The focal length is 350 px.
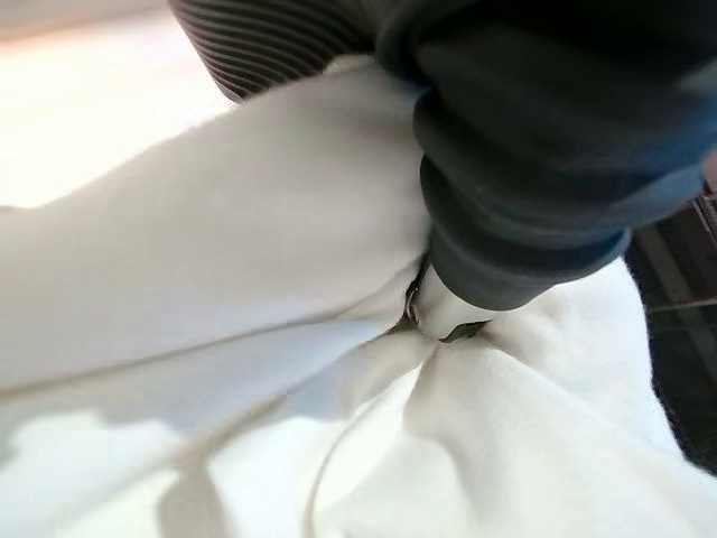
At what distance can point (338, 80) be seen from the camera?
0.220 feet

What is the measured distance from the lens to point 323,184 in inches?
2.84

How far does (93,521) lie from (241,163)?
0.09 meters

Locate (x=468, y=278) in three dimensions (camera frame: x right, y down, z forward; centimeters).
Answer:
(2.0, -0.2, 7.2)

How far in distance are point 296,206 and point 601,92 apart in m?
0.05

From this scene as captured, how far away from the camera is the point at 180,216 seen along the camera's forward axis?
0.244 feet

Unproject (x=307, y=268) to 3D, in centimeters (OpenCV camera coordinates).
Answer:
(-1.4, -0.5, 7.8)

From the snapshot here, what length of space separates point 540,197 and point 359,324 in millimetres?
44

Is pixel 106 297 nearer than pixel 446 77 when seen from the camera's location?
No

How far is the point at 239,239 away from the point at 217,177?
1.3 centimetres

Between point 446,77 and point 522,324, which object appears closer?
point 446,77

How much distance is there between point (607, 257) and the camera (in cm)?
6.6

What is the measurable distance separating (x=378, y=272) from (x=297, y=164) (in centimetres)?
2.8

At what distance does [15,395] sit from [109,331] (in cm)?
2.8

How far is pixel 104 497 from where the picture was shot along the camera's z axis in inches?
3.10

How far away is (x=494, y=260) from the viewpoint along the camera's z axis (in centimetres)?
6.6

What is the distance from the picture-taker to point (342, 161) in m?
0.07

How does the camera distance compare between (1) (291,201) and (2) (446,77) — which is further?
(1) (291,201)

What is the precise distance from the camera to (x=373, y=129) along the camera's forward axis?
70mm

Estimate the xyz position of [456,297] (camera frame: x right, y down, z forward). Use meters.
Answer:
(0.019, 0.002, 0.076)

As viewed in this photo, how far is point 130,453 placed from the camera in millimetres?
82
